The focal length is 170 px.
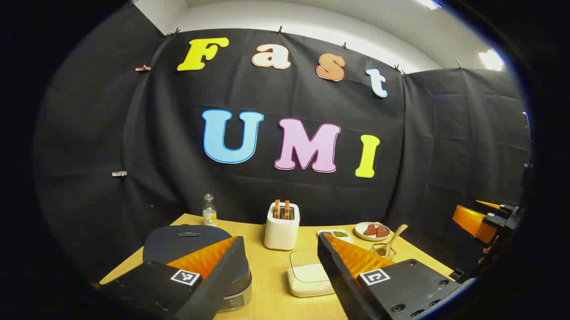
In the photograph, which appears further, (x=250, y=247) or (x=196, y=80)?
(x=196, y=80)

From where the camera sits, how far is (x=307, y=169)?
0.885 meters

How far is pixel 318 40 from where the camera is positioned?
2.799ft

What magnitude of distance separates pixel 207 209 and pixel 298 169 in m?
0.505

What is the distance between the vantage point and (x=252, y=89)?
2.699 feet

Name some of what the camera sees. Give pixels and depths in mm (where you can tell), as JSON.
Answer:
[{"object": "dark rice cooker", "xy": [187, 242]}, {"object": "small bottle", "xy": [209, 210], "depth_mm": 624}, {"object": "wooden table", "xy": [281, 314]}, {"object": "white toaster", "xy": [282, 225], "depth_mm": 554}, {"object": "wire chopstick holder", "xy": [383, 251]}]

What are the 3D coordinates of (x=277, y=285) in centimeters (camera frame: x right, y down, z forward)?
(-2.0, 42.8, 36.5)

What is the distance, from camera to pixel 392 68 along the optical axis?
938 millimetres

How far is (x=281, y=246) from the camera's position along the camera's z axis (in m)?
0.562

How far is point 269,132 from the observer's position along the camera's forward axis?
84.8 cm

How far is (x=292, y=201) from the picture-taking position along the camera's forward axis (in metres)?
0.877

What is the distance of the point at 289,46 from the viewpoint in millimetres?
831

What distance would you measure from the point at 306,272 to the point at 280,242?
0.591 feet

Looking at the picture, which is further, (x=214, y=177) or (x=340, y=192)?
(x=340, y=192)

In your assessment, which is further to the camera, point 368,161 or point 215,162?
point 368,161

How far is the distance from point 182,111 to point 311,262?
1.005m

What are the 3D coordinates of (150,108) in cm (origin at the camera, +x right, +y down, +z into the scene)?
(-77.7, -34.4, 69.5)

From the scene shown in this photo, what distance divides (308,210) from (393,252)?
545 mm
